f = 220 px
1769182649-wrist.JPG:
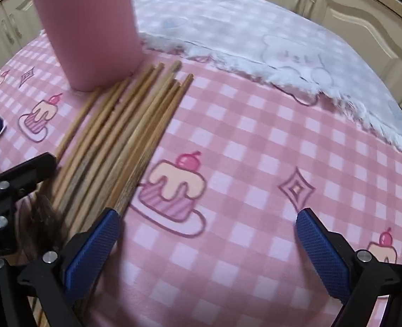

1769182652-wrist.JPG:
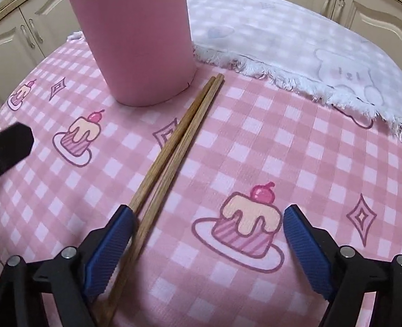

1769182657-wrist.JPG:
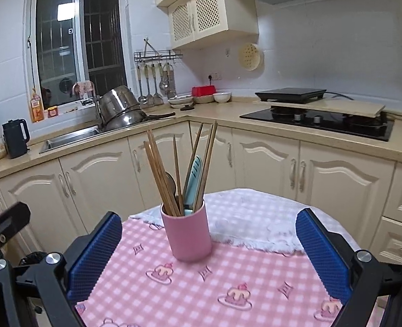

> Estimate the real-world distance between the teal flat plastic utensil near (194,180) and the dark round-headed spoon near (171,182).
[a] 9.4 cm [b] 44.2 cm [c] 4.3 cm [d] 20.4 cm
c
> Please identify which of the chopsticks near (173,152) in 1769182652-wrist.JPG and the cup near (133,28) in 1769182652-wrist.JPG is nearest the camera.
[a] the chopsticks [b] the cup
b
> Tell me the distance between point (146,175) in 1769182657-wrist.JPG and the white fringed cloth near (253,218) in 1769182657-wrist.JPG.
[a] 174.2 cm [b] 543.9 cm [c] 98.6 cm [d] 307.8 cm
c
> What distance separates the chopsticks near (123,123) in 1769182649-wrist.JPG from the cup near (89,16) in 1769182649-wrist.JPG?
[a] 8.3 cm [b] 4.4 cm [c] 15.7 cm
a
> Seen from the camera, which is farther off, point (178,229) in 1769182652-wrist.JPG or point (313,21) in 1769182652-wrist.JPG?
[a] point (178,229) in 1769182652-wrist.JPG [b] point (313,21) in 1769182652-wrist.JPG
b
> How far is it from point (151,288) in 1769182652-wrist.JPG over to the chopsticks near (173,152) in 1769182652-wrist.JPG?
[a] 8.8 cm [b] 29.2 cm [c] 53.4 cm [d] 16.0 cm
a
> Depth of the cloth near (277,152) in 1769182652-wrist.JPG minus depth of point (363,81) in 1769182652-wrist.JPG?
-2.2 cm
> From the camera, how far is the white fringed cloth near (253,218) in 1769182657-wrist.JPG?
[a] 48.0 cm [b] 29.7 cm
a
